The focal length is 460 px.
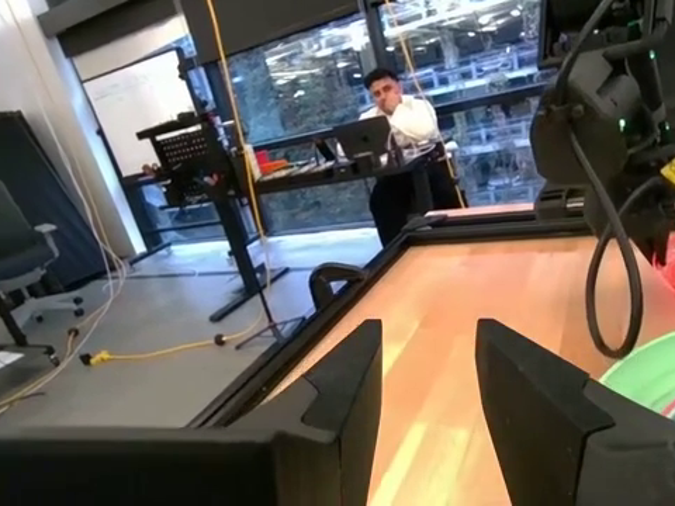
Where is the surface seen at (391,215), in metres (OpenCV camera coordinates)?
(0.298, -0.202, 2.456)

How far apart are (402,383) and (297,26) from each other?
346.1 centimetres

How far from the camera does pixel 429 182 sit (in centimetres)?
227.8

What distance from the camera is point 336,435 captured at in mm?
57

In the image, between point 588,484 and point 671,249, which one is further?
point 671,249

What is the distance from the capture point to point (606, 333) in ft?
1.19

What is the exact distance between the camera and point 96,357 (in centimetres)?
288.6

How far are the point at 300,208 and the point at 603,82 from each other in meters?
3.62

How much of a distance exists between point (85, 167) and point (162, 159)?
228.1 cm

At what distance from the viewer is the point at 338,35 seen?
3353mm

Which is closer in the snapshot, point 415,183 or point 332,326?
point 332,326

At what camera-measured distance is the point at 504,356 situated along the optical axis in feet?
0.27

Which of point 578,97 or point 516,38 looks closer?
point 578,97

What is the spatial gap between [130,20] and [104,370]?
2819mm

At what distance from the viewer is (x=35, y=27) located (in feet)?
13.45

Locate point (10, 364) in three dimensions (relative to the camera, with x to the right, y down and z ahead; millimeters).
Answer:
(-2062, 711, 3087)

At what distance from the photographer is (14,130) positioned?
4.05 m
